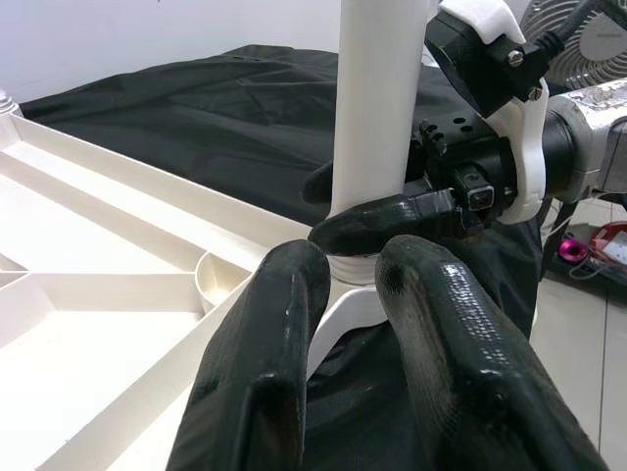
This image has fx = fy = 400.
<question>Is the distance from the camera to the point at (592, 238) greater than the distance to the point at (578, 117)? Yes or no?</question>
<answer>Yes</answer>
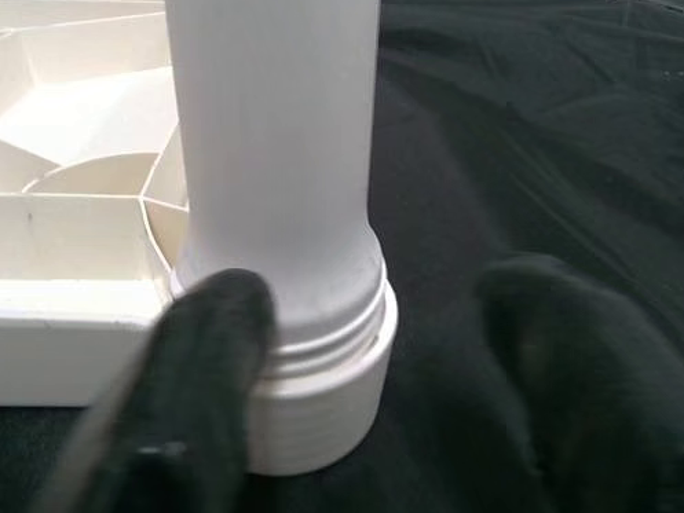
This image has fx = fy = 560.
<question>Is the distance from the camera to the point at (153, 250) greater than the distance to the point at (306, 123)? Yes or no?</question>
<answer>Yes</answer>
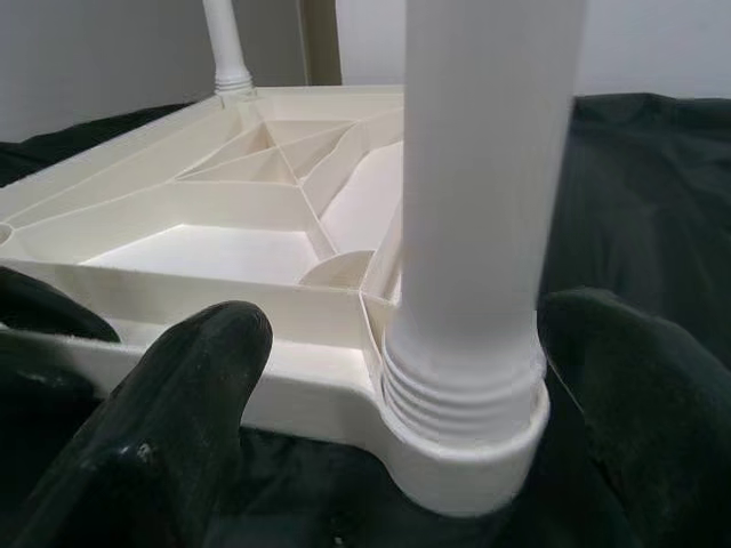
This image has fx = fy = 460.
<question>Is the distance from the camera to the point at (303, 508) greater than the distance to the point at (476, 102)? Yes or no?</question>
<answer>Yes</answer>
